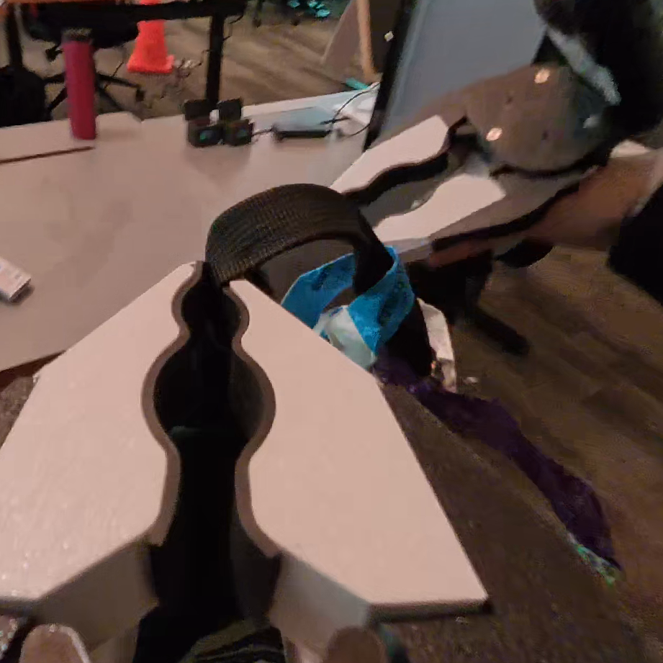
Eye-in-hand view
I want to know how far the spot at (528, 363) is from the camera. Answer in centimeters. ~212.6 centimeters
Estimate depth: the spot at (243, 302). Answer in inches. ~4.6 inches
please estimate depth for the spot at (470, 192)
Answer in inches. ~12.3 inches
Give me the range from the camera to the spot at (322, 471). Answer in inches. ~3.2 inches
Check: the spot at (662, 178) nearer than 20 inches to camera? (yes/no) yes
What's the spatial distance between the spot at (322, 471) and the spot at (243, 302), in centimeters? ~4.6 centimeters
